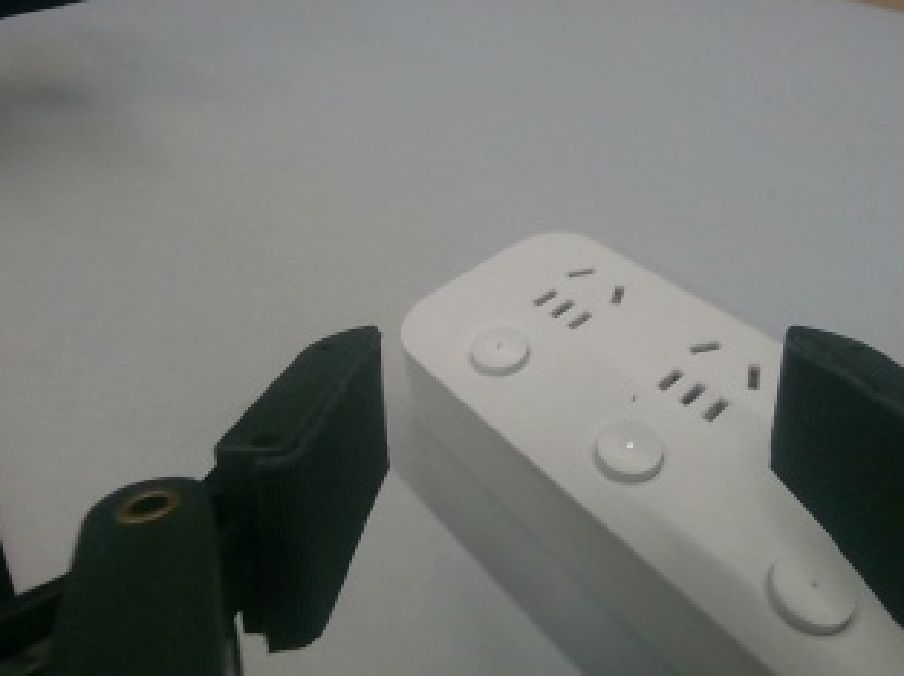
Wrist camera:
1. I need to know whether the round button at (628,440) is too wide for fingers that open to 0.03 metres. Is it? True or false?
false
2. which way would the white power strip have to go, left or right, to be in the middle of the frame horizontally?
left
3. Does the round button have to move left or right to be centred horizontally in the picture?
left
